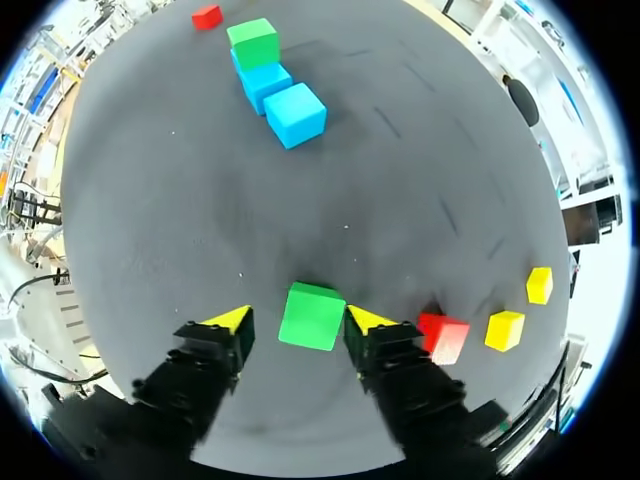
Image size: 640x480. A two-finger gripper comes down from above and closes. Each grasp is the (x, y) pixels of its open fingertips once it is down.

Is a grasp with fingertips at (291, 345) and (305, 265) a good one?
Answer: Yes

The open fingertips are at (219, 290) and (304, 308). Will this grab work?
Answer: No

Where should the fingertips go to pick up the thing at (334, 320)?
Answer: [[269, 300], [350, 317]]

